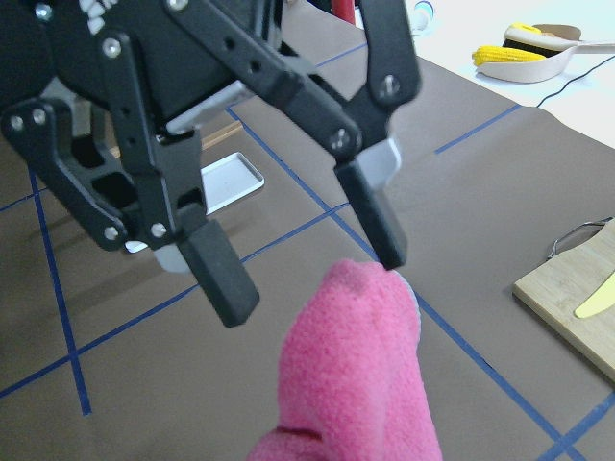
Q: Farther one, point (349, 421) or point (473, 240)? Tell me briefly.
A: Probably point (473, 240).
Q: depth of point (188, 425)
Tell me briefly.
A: 483 mm from the camera.
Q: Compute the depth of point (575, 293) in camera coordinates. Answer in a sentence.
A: The depth is 498 mm.
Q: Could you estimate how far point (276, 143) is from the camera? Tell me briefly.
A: Depth: 816 mm.
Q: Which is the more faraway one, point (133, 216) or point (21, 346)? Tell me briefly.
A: point (21, 346)
